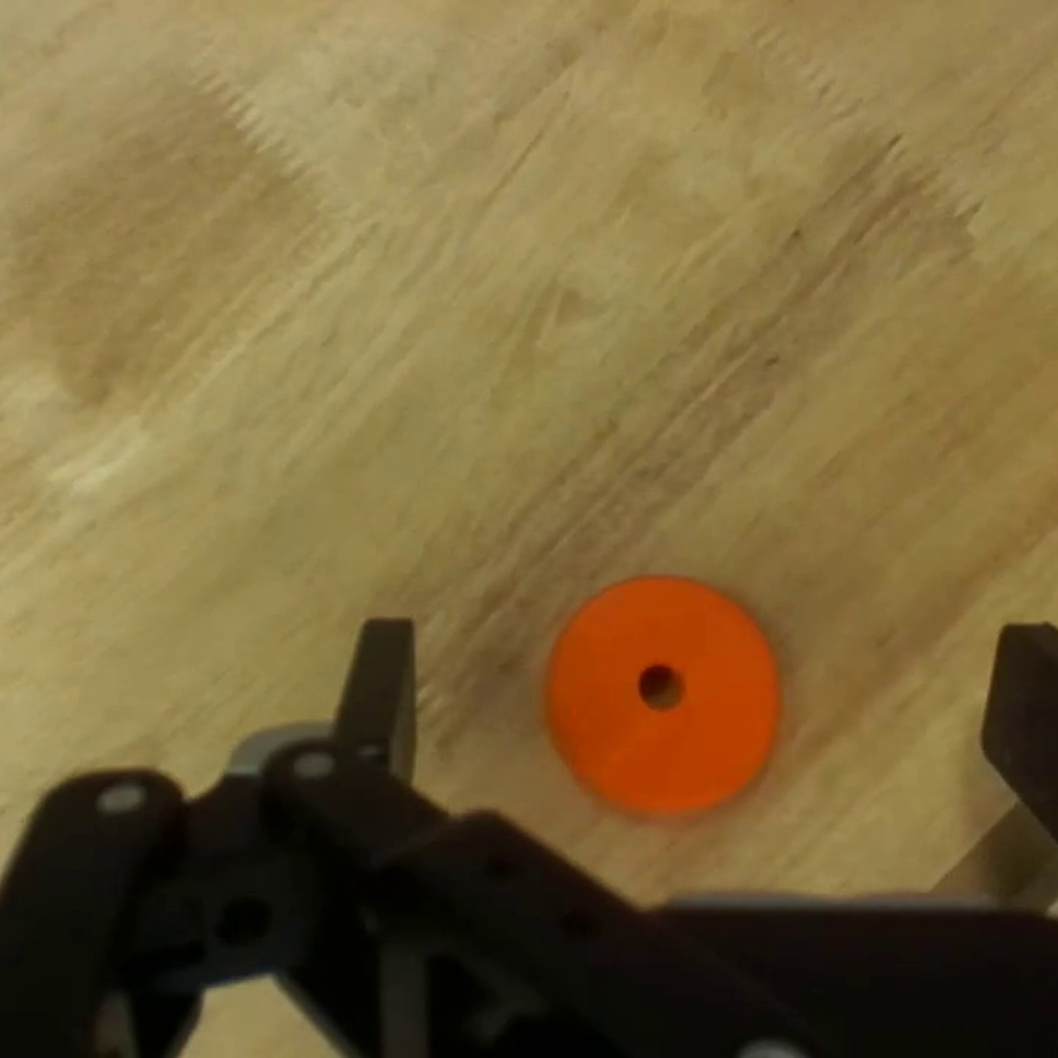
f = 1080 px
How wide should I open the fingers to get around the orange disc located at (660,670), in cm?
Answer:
3.7 cm
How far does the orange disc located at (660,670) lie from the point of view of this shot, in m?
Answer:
0.173 m
